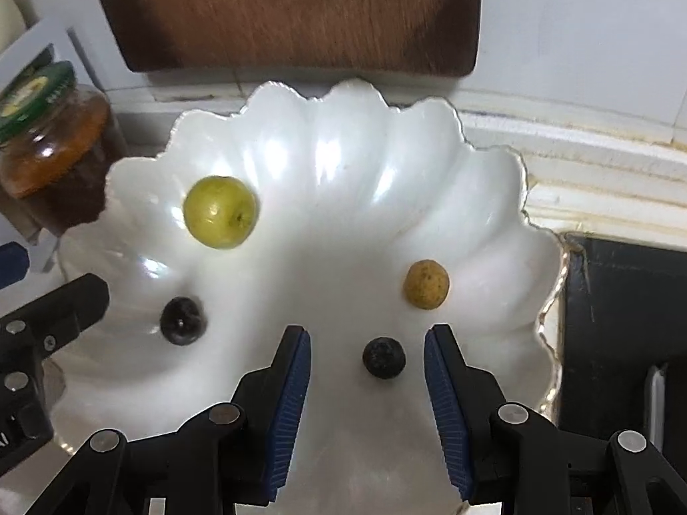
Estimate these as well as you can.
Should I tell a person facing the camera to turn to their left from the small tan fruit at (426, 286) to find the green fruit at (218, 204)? no
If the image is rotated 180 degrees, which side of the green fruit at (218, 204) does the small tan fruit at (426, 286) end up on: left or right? left
